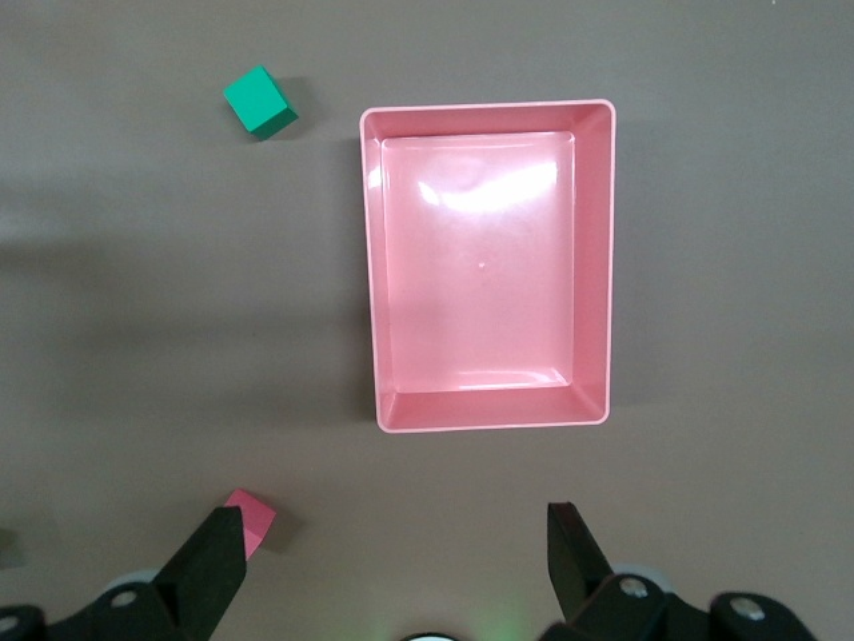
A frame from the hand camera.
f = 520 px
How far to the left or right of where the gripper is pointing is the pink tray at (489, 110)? right: 7 centimeters
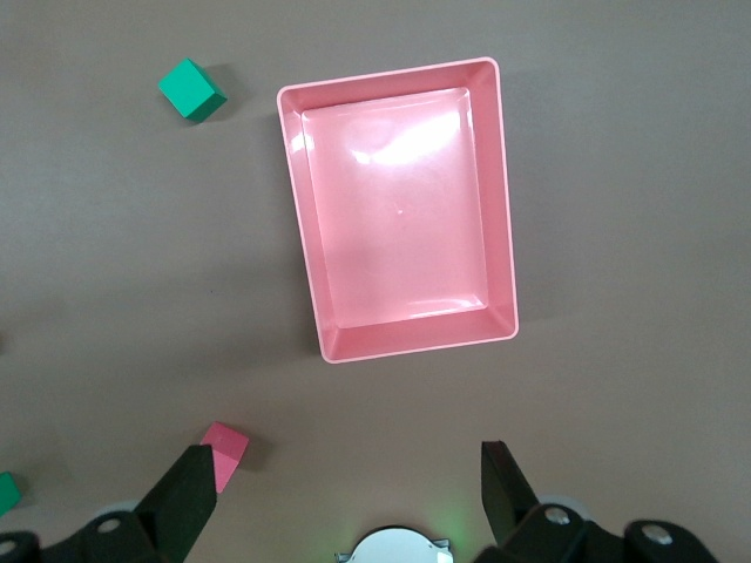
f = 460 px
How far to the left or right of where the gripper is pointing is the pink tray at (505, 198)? right: 16 centimeters
